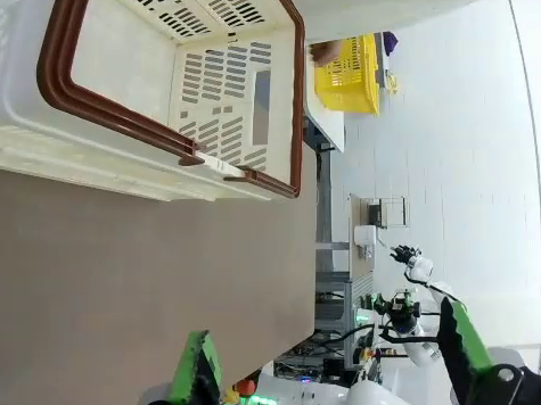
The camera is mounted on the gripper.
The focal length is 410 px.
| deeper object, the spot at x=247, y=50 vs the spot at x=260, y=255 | The spot at x=260, y=255. |
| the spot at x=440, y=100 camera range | 14.1 feet. |
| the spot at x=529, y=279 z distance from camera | 12.2 feet. |
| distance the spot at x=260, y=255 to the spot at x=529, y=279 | 13.1 feet. |
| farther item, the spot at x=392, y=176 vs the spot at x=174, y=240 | The spot at x=392, y=176. |
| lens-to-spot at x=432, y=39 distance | 14.4 feet. |
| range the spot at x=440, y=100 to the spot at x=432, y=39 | 2.7 feet. |
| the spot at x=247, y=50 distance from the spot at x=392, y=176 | 13.6 feet. |
